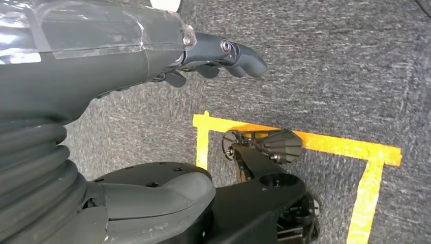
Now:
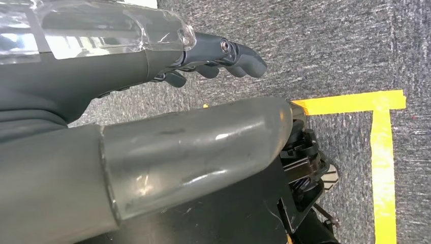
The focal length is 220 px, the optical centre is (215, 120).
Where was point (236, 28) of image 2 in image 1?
[255, 44]
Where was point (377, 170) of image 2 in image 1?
[357, 215]
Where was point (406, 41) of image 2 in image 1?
[416, 104]
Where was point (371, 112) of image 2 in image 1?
[366, 161]
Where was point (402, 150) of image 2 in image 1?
[385, 204]
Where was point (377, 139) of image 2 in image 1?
[364, 187]
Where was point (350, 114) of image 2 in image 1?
[345, 158]
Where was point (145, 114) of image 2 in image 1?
[145, 104]
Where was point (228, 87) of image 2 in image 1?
[233, 100]
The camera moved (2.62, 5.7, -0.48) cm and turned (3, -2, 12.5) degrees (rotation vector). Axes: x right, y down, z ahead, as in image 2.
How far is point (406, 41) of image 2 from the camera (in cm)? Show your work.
Match in image 1: (416, 104)
Lens distortion: small
With the camera's turn undone = (416, 104) rotated by (-3, 2, -12.5) degrees = (422, 70)
Parallax in y = 70 - 41 = 29 px
Pixels from centre = 70 - 120 = -50 px
Depth = (focal length · move down - pixels from centre · move ahead) / parallax = (220 · 5.7 - (-50) · (-0.48)) / 29 = (1254 - 24) / 29 = 1230 / 29 = 42.4 cm
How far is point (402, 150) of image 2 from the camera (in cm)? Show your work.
Match in image 1: (385, 204)
Lens distortion: small
With the camera's turn undone = (385, 204) rotated by (-3, 2, -12.5) degrees = (417, 178)
Parallax in y = 178 - 150 = 28 px
Pixels from centre = 178 - 120 = 58 px
Depth = (focal length · move down - pixels from centre · move ahead) / parallax = (220 · 5.7 - 58 · (-0.48)) / 28 = (1254 - (-27.84)) / 28 = 1281.84 / 28 = 45.8 cm
